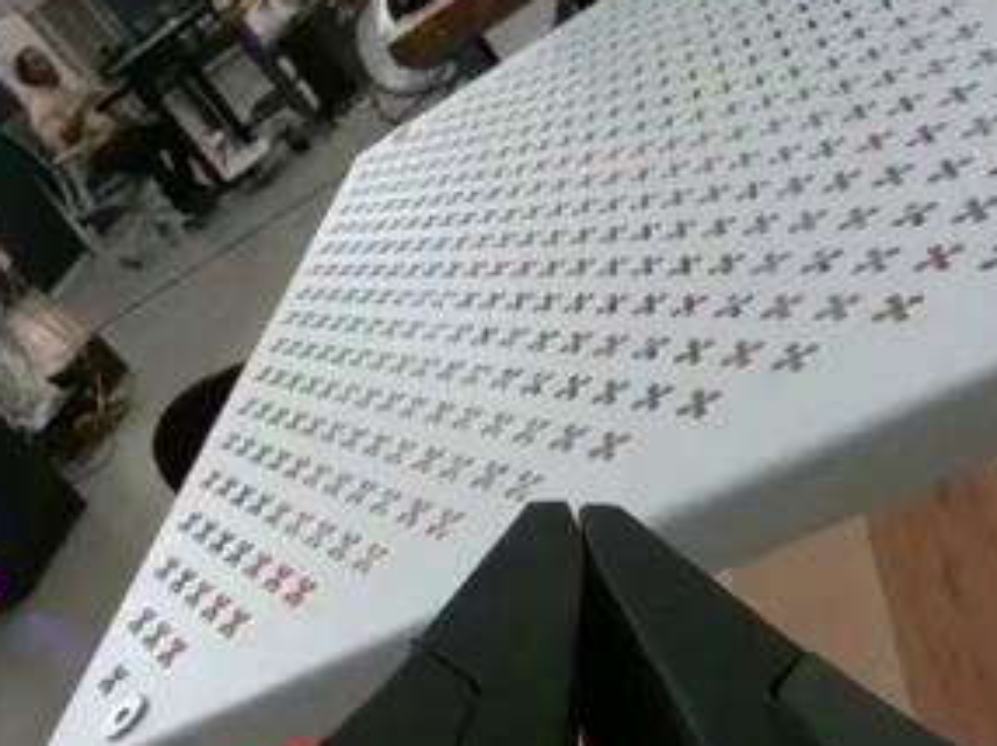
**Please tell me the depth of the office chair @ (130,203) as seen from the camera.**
Approx. 5.389 m.

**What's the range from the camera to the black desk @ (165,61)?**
Approx. 5.138 m.

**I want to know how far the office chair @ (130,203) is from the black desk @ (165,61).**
Approx. 0.706 m.

